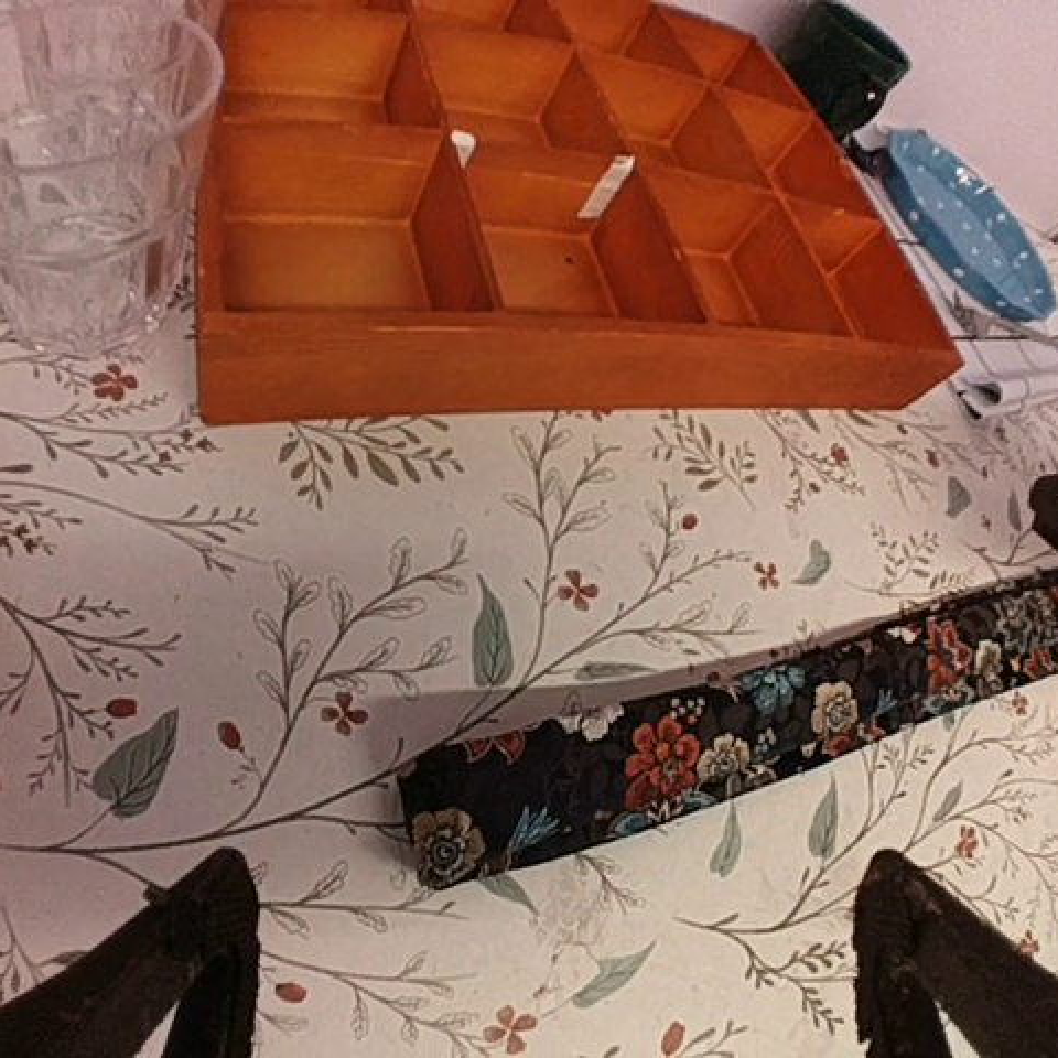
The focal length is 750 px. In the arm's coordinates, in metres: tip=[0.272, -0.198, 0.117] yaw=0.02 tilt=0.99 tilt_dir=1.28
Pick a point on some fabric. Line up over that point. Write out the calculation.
Fabric: pixel (514, 799)
Going straight down, the gripper lands at: (384, 881)
Error right in the image ≈ 0.028 m
Error up in the image ≈ 0.024 m
Image right, in the arm's axes = (cos(yaw), sin(yaw)) = (cos(0.02), sin(0.02)) = (1.000, 0.020)
Image up, in the arm's axes = (-sin(yaw), cos(yaw)) = (-0.020, 1.000)
Move = error right × image right + error up × image up = 0.028 × (1.000, 0.020) + 0.024 × (-0.020, 1.000) = (0.028, 0.025) m
Goal = tip + move = (0.272, -0.198) + (0.028, 0.025) = (0.300, -0.173) m
Distance to move = √(0.028² + 0.025²) = 0.038 m
Lined up to begin with (within 0.02 m)? 0.038 ≥ 0.02, so no
